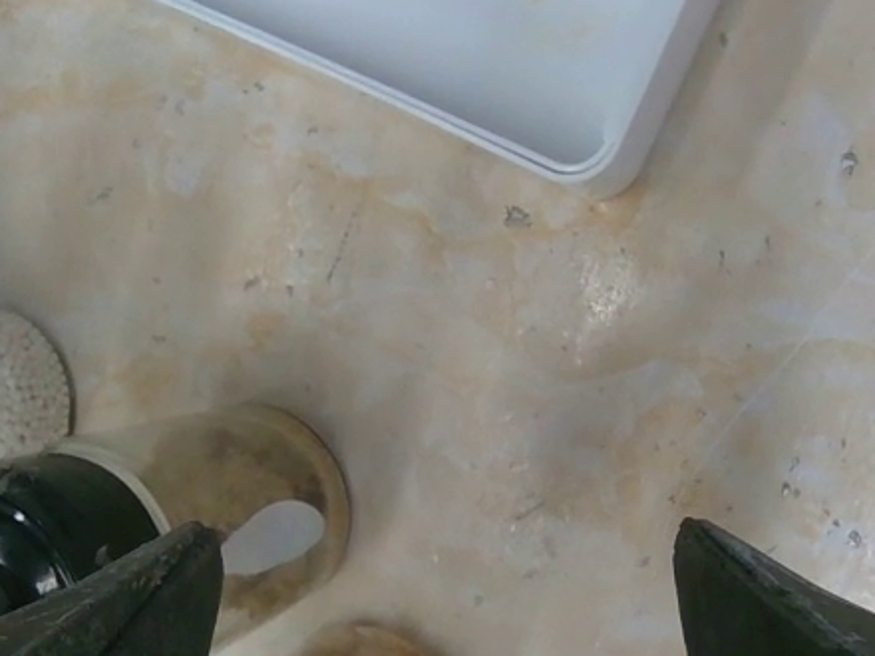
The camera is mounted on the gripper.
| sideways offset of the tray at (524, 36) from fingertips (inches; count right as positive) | 0.7 |
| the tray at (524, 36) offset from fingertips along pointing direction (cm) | 14.4 |
